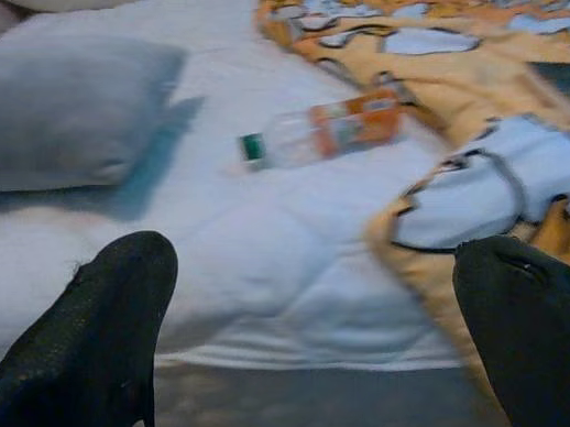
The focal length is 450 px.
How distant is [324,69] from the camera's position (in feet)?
2.26

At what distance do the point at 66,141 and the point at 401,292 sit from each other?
33.7cm

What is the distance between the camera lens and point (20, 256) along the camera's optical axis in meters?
0.44

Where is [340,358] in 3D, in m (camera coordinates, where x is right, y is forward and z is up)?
(0.049, 0.403, -0.130)

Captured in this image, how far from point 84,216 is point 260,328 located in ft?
0.72

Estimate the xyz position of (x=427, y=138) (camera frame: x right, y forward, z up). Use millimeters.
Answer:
(157, 503, 83)

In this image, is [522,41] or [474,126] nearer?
[474,126]

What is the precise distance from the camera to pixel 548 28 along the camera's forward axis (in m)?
0.67

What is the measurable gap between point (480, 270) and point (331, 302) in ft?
1.03

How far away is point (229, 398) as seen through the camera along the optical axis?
438mm

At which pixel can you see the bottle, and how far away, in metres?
(321, 133), 0.478 metres

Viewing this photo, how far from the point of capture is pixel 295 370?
0.41 metres

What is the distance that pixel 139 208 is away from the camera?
0.47 metres

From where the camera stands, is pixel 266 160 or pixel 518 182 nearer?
pixel 518 182

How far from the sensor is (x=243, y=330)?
400 millimetres

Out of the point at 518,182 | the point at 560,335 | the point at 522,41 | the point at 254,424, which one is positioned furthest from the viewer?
the point at 522,41

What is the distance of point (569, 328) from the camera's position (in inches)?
2.58

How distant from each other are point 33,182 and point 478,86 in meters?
0.48
